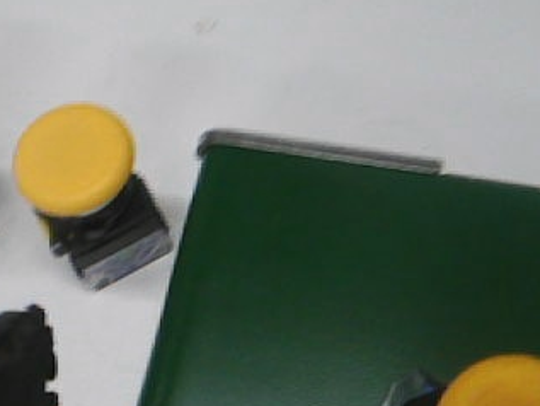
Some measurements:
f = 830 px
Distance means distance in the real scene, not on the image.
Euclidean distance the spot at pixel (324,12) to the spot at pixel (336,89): 0.041m.
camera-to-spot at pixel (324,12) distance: 0.375m.
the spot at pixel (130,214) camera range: 0.298m.
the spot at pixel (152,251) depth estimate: 0.324m.
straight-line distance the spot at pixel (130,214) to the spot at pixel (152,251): 0.030m.
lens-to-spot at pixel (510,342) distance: 0.244m.
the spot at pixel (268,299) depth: 0.252m.
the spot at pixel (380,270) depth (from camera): 0.254m.
